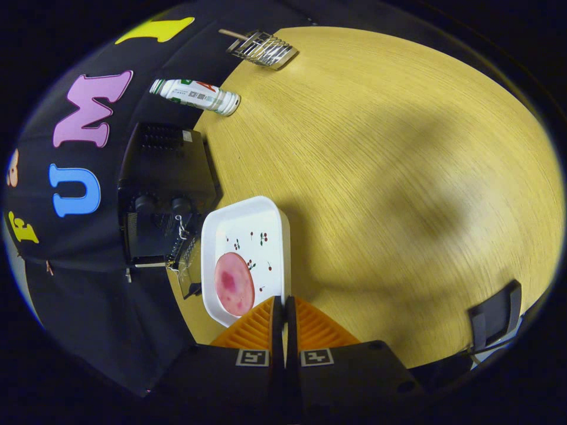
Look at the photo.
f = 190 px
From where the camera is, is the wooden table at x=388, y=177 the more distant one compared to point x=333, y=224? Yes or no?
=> No
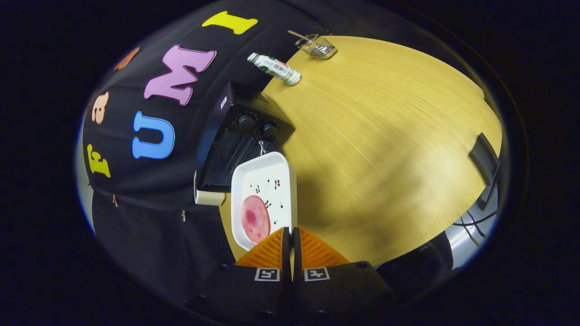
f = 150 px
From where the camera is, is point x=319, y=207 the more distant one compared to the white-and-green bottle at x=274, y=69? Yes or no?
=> No
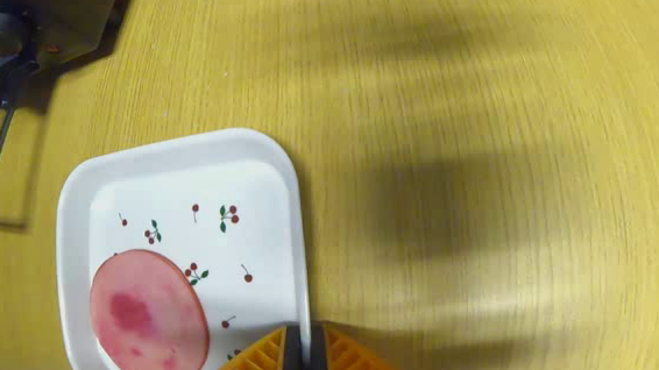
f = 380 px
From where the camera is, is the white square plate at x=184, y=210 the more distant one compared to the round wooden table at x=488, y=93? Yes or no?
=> Yes
